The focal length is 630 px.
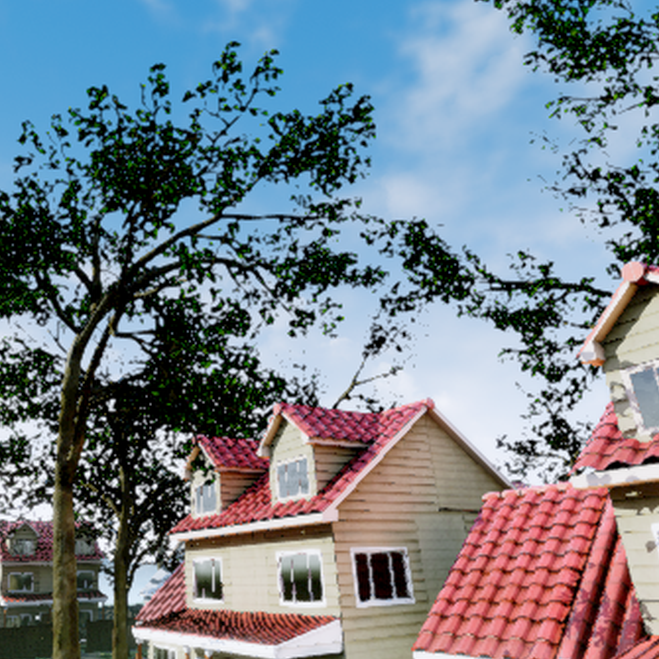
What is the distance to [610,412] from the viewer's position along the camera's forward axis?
41.8 ft

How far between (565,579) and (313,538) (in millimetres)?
6016

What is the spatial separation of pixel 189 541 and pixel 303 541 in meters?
6.49

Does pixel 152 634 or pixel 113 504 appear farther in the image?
pixel 113 504

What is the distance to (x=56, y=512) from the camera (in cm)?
2678

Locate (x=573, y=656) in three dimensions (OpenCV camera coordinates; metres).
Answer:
(4.01, 5.63, 12.07)

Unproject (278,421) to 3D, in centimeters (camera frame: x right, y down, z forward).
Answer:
(-169, 272, 1869)

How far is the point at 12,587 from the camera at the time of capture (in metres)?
46.3

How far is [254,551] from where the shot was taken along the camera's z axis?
61.7 ft

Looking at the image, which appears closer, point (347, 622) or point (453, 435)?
point (347, 622)

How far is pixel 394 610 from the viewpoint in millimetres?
16896

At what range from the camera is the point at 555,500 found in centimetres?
1610

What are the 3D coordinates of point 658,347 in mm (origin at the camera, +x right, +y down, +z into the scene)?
(5105, 263, 11344)

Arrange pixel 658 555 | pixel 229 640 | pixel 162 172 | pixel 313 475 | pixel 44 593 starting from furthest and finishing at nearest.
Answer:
pixel 44 593
pixel 162 172
pixel 313 475
pixel 229 640
pixel 658 555

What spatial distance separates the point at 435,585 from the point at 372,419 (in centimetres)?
484

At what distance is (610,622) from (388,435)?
24.4 feet

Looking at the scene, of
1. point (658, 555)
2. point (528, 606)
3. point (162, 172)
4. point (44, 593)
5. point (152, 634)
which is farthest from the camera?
point (44, 593)

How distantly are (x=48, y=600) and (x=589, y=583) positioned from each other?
45.1 m

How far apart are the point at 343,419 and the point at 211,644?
23.4 ft

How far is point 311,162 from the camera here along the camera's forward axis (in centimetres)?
3459

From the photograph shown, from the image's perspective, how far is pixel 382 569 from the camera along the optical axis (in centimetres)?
1716

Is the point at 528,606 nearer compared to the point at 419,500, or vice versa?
the point at 528,606

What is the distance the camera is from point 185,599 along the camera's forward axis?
77.3ft
